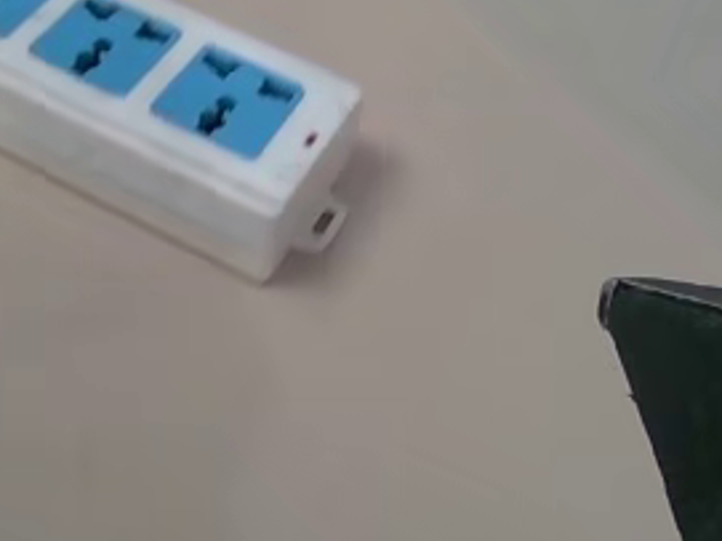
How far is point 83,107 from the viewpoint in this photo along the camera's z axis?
0.277 meters

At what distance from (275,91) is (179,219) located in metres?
0.045

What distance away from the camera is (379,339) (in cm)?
29.0

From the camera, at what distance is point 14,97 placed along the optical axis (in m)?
0.282

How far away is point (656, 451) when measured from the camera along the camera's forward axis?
0.101 metres

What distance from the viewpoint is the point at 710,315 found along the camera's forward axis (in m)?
0.090

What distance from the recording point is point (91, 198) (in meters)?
0.300

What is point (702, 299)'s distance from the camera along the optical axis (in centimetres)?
9.2

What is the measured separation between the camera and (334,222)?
311 millimetres

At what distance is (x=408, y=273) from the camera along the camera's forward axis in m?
0.307

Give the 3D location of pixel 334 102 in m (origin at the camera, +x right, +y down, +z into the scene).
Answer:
(-0.008, -0.047, 0.291)

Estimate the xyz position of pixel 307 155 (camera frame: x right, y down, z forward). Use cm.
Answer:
(-1.5, -3.0, 27.8)

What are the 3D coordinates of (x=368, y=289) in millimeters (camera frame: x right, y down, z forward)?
(1, 5, 301)
